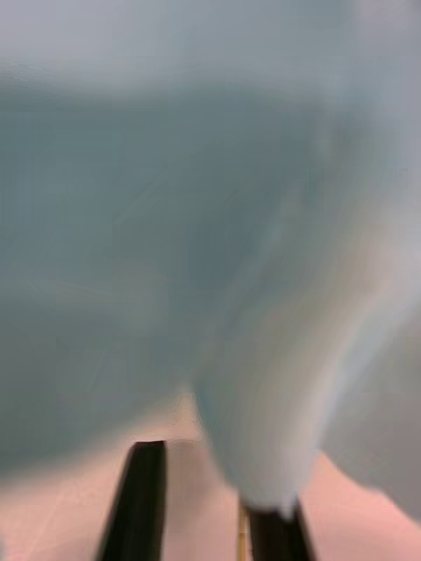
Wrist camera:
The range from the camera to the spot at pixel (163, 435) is 11.6 centimetres.
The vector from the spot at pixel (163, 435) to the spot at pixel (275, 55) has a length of 14.0 centimetres.
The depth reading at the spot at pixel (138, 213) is 11.7 centimetres.
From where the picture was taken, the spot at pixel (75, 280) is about 11.3 centimetres away.
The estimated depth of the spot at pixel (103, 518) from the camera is 11.4 centimetres.
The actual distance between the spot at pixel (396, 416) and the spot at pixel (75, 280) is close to 12.6 centimetres.
